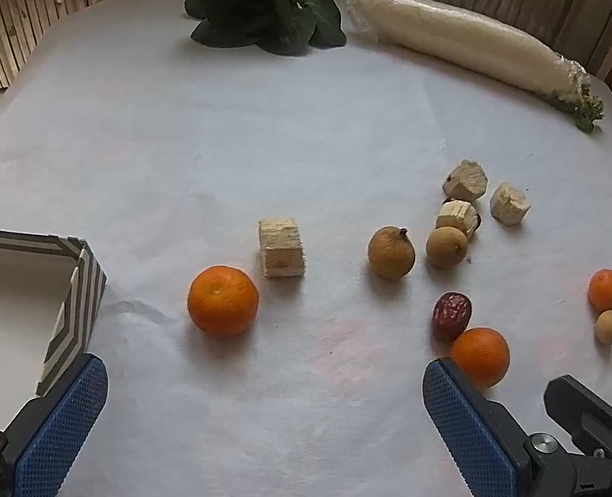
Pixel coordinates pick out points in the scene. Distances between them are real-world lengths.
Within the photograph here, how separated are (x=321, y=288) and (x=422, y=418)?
0.088 metres

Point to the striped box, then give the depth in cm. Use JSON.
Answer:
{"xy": [78, 286], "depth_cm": 15.6}

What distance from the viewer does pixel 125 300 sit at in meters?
0.187

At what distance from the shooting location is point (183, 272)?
0.663ft

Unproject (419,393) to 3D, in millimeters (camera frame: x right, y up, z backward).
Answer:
(59, -73, -183)

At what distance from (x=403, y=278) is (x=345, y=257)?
0.120ft

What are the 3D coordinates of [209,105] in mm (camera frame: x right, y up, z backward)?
(-75, 114, -287)

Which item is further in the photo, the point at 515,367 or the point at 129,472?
the point at 515,367

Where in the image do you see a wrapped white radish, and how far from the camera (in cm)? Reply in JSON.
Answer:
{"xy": [465, 41], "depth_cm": 35.8}

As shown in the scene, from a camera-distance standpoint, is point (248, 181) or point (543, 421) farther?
point (248, 181)

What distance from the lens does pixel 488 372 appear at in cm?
16.7

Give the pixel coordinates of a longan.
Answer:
[607, 328]

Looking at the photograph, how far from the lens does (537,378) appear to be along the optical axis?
0.639 ft

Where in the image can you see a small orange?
[606,289]

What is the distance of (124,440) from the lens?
14.7cm

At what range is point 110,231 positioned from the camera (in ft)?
0.688

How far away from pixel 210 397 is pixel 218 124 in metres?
0.196

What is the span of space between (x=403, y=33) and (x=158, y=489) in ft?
1.472

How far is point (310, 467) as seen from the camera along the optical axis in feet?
0.511

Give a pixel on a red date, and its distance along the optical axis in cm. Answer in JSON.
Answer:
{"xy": [452, 316], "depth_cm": 19.3}

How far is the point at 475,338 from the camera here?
17.5 centimetres

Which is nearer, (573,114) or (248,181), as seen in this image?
(248,181)
